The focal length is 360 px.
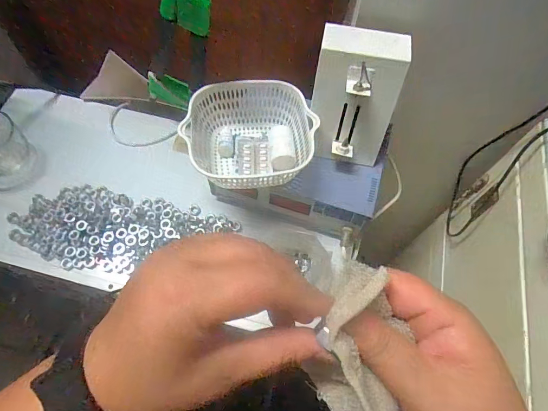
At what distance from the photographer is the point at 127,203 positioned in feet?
1.973

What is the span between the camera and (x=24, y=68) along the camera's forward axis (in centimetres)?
65.7

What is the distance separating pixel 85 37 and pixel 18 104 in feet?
0.603

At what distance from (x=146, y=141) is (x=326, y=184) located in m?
0.380

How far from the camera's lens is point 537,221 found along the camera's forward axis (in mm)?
468

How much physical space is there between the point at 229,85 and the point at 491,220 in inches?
18.56

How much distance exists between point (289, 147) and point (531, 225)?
0.344 metres

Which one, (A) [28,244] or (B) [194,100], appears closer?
(B) [194,100]

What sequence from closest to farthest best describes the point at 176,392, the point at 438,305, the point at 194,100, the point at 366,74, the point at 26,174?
the point at 176,392
the point at 438,305
the point at 366,74
the point at 194,100
the point at 26,174

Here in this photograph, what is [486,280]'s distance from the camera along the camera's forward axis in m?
0.547

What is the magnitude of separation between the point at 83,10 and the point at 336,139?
557mm

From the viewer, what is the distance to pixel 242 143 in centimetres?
55.2

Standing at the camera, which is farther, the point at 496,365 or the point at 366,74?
the point at 366,74

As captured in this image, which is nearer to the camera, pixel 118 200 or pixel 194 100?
pixel 194 100

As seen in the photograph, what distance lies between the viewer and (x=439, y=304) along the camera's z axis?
17.9cm

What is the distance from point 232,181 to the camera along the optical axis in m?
0.524

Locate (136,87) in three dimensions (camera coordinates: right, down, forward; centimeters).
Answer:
(-28.4, -24.6, 73.9)

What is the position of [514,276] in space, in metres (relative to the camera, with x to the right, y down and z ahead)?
(0.326, 0.096, 0.483)

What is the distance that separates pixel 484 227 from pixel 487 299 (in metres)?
0.128

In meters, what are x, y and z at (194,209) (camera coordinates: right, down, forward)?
(-0.136, 0.006, 0.610)

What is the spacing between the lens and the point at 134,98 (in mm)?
745

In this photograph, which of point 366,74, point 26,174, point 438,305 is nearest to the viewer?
point 438,305

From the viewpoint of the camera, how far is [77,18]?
681mm
